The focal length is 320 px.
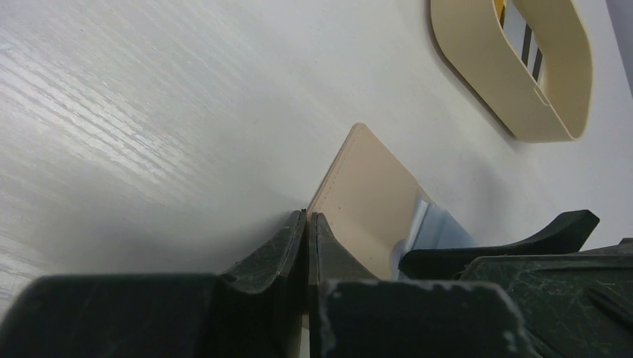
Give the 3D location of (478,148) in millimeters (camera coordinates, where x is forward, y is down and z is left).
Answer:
(250, -26, -122)

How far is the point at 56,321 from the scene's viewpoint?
31 millimetres

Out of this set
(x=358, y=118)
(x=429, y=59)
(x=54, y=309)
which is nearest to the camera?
(x=54, y=309)

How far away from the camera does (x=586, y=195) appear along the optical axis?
41.3 centimetres

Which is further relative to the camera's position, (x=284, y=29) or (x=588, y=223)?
(x=588, y=223)

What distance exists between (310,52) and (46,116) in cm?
10.8

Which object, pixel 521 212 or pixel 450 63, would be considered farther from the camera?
pixel 521 212

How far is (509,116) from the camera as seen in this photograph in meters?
0.25

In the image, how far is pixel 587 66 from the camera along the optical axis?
0.28 m

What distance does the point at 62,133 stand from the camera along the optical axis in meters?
0.10

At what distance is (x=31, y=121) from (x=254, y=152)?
0.240 feet

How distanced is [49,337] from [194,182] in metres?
0.10

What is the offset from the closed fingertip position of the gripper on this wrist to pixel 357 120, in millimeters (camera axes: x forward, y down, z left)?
(26, -50, -25)

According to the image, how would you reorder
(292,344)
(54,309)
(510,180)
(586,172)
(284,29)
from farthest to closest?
(586,172)
(510,180)
(284,29)
(292,344)
(54,309)

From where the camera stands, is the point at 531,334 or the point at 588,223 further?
the point at 588,223

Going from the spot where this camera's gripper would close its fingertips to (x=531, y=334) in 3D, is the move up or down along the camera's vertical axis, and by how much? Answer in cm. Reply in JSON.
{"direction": "down", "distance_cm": 2.9}

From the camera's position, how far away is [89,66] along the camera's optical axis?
0.11 meters

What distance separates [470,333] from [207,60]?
13.1 centimetres

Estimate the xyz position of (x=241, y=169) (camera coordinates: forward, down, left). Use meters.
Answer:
(0.137, -0.006, 0.034)

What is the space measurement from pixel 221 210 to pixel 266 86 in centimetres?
5.8

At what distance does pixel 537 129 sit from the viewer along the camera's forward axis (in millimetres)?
254

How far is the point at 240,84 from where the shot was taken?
13.6 centimetres

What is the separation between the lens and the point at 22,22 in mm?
96

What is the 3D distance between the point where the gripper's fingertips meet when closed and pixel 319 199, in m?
0.01

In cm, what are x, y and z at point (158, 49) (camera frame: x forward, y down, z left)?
(11.8, -4.9, 6.0)

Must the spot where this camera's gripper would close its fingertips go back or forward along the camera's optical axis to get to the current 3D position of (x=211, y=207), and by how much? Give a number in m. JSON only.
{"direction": "back", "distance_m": 0.020}

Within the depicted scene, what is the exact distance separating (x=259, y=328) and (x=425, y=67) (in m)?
0.20
